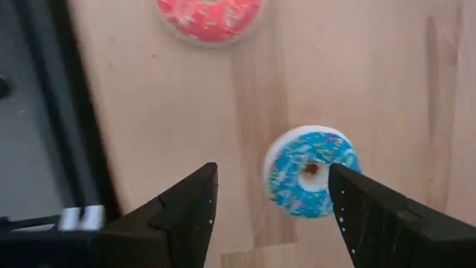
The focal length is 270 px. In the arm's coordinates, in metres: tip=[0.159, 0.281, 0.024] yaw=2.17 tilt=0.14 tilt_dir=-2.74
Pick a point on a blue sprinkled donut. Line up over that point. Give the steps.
Blue sprinkled donut: at (310, 172)
Spot straight below the gripper: (275, 165)
Error right in the picture ≈ 0.018 m
Error up in the picture ≈ -0.005 m
Picture right, in the arm's axes = (cos(yaw), sin(yaw)) = (cos(2.17), sin(2.17)) = (-0.564, 0.826)
Picture up, in the arm's axes = (-sin(yaw), cos(yaw)) = (-0.826, -0.564)
Move = error right · picture right + error up · picture up = 0.018 · (-0.564, 0.826) + (-0.005) · (-0.826, -0.564) = (-0.006, 0.018) m
Target = tip + move = (0.159, 0.281) + (-0.006, 0.018) = (0.153, 0.299) m
Distance to move = √((-0.006)² + 0.018²) = 0.019 m
Already lined up (within 0.02 m)? 0.019 < 0.02, so yes
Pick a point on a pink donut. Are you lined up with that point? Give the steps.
Pink donut: at (209, 8)
Spot straight below the gripper: (275, 165)
Error right in the picture ≈ -0.028 m
Error up in the picture ≈ 0.067 m
Picture right, in the arm's axes = (cos(yaw), sin(yaw)) = (cos(2.17), sin(2.17)) = (-0.564, 0.826)
Picture up, in the arm's axes = (-sin(yaw), cos(yaw)) = (-0.826, -0.564)
Move = error right · picture right + error up · picture up = -0.028 · (-0.564, 0.826) + 0.067 · (-0.826, -0.564) = (-0.040, -0.061) m
Target = tip + move = (0.159, 0.281) + (-0.040, -0.061) = (0.119, 0.220) m
Distance to move = √((-0.040)² + (-0.061)²) = 0.073 m
Lined up (within 0.02 m)? 0.073 ≥ 0.02, so no
